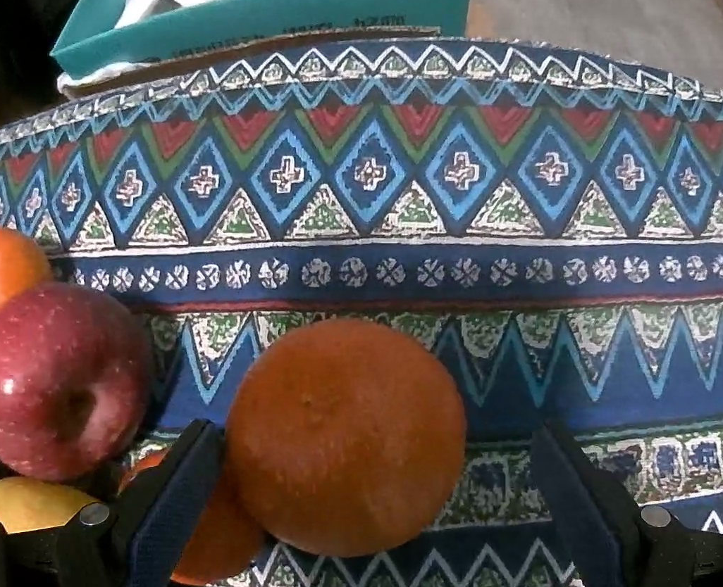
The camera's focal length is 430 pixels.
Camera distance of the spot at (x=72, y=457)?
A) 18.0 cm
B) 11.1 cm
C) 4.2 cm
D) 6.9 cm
B
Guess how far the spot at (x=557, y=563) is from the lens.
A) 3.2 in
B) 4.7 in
B
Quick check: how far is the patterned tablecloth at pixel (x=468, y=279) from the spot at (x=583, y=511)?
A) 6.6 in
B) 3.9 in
B
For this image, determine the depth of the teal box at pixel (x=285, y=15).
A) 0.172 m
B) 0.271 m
B
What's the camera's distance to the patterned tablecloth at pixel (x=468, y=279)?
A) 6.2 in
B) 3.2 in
A
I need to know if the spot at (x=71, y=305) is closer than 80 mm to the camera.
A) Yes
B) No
B
